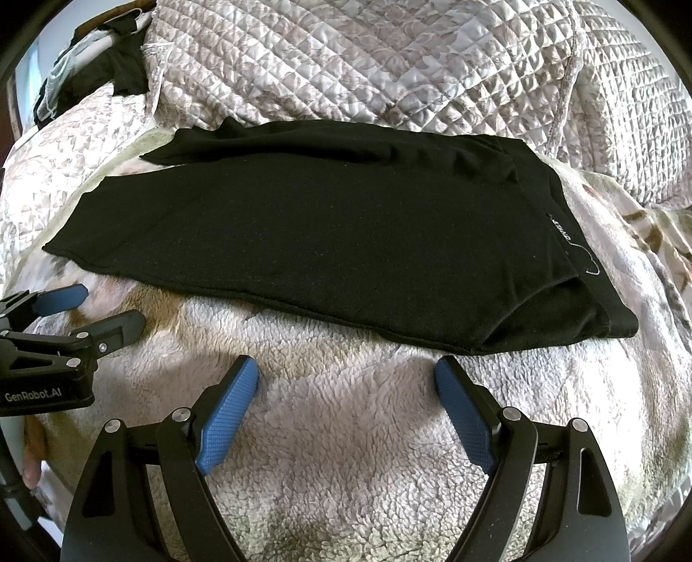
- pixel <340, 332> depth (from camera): 12.4 cm
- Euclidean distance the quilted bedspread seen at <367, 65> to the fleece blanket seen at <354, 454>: 47.1 cm
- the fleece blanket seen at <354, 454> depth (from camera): 8.6 cm
